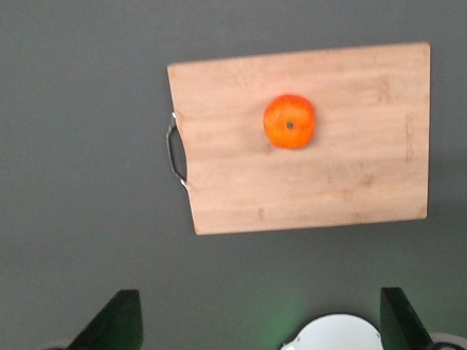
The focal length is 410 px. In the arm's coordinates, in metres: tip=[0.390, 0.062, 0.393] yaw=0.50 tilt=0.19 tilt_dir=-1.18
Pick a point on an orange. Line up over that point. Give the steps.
Orange: at (290, 123)
Spot straight below the gripper: (285, 134)
Error right in the picture: about 0.006 m
Error up in the picture: about 0.014 m
Picture right, in the arm's axes = (cos(yaw), sin(yaw)) = (cos(0.50), sin(0.50)) = (0.878, 0.479)
Picture up, in the arm's axes = (-sin(yaw), cos(yaw)) = (-0.479, 0.878)
Move = error right * picture right + error up * picture up = 0.006 * (0.878, 0.479) + 0.014 * (-0.479, 0.878) = (-0.001, 0.015) m
Target = tip + move = (0.390, 0.062) + (-0.001, 0.015) = (0.389, 0.077) m
Distance to move = sqrt((-0.001)^2 + 0.015^2) = 0.015 m
Lined up to begin with (within 0.02 m)? 0.015 < 0.02, so yes
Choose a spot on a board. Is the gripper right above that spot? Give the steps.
Board: at (370, 188)
Spot straight below the gripper: (285, 134)
Error right in the picture: about 0.113 m
Error up in the picture: about -0.090 m
Picture right, in the arm's axes = (cos(yaw), sin(yaw)) = (cos(0.50), sin(0.50)) = (0.878, 0.479)
Picture up, in the arm's axes = (-sin(yaw), cos(yaw)) = (-0.479, 0.878)
Move = error right * picture right + error up * picture up = 0.113 * (0.878, 0.479) + (-0.090) * (-0.479, 0.878) = (0.142, -0.025) m
Target = tip + move = (0.390, 0.062) + (0.142, -0.025) = (0.532, 0.037) m
Distance to move = sqrt(0.142^2 + (-0.025)^2) = 0.144 m
Lined up (within 0.02 m)? 0.144 >= 0.02, so no
